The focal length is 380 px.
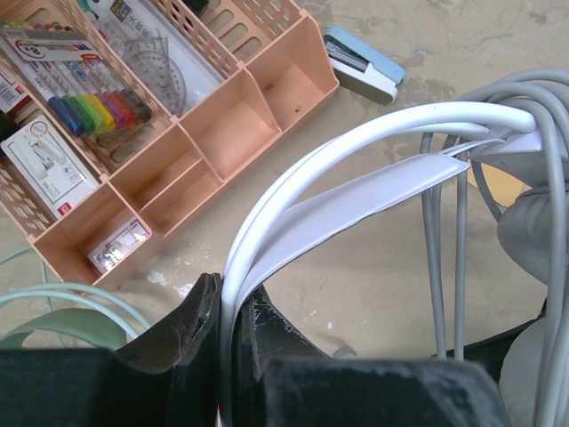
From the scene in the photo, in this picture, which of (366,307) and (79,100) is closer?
(79,100)

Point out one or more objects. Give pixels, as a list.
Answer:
- white headband [371, 151]

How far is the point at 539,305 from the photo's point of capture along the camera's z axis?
0.441 metres

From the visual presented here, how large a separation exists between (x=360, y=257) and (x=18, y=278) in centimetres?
36.8

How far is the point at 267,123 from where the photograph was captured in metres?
0.407

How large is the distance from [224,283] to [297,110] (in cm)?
36.0

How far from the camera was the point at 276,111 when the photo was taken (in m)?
0.437

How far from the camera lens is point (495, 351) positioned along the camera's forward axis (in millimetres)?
269

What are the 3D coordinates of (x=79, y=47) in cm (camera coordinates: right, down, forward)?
(-21.9, -17.7, 38.9)

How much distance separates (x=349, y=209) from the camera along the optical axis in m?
0.119

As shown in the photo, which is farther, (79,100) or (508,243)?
(79,100)

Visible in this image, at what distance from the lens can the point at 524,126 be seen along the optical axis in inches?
4.92

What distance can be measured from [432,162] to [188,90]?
1.099ft

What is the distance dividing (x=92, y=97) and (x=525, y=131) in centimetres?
36.4

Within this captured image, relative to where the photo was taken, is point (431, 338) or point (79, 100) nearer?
point (79, 100)

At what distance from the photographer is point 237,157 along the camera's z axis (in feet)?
1.314

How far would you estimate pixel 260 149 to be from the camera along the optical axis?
0.388 m

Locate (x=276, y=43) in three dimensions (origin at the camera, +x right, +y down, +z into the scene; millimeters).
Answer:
(-9, -158, 356)
